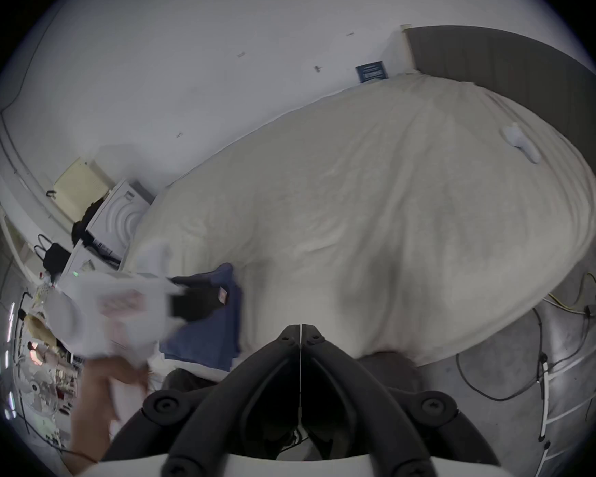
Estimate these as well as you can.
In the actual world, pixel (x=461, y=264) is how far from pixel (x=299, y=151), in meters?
roughly 0.512 m
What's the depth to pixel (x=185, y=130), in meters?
roughly 1.048 m
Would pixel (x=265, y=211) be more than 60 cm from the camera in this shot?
no
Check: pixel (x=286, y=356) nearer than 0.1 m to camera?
yes
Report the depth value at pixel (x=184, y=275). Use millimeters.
roughly 447 mm
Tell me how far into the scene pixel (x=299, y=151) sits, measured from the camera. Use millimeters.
roughly 553 mm
